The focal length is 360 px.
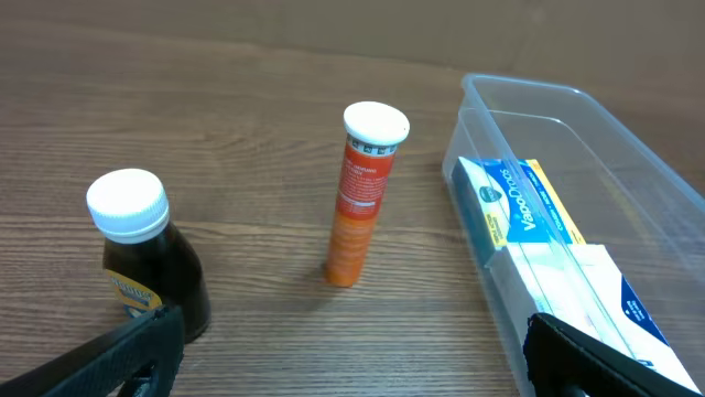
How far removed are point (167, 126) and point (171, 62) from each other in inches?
5.98

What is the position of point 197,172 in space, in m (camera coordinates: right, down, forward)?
(-0.145, -0.026, 0.331)

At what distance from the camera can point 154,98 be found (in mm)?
408

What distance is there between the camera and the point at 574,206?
36.9 centimetres

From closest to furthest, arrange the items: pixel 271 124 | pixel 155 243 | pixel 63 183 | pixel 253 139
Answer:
pixel 155 243 → pixel 63 183 → pixel 253 139 → pixel 271 124

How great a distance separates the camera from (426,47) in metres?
0.590

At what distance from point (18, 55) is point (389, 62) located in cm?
49.0

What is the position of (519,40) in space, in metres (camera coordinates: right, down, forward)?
(0.275, -0.267, 0.592)

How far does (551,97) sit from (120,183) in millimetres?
362

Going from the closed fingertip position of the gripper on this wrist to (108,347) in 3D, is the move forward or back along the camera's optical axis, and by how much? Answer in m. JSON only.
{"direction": "back", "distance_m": 0.027}

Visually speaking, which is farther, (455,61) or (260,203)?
(455,61)

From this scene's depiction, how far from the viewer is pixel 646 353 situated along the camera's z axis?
0.706 ft

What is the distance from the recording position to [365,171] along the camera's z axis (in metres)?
0.189

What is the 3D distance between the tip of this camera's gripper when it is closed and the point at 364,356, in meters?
0.152

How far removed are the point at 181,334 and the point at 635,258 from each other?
0.355m

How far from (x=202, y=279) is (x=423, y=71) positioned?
1.611 ft

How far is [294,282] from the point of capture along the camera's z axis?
263 mm

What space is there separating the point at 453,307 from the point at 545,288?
0.066 m

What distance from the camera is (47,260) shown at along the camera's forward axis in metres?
0.247

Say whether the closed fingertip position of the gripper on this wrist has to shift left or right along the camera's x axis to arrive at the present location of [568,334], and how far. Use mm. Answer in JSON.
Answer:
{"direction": "right", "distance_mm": 49}

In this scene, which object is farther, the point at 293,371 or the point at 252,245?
the point at 252,245

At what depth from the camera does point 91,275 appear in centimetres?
24.3

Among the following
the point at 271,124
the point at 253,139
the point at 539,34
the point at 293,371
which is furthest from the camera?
the point at 539,34

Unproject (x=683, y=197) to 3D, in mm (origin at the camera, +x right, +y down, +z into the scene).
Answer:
(240, -2, 258)

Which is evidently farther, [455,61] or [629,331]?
[455,61]

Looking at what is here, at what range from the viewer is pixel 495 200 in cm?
29.3

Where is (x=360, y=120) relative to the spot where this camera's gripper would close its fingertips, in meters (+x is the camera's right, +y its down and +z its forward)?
(0.004, -0.073, 0.084)
